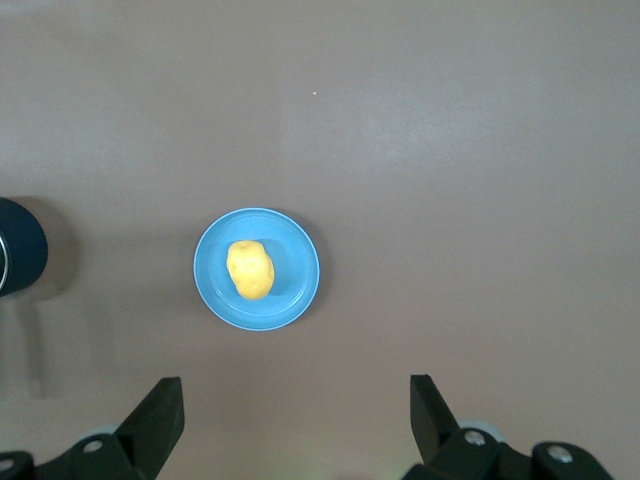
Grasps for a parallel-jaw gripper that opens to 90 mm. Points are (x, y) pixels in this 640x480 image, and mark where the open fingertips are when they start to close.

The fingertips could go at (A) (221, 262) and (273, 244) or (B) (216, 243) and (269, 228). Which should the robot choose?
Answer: A

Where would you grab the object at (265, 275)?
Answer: [[227, 274], [278, 260]]

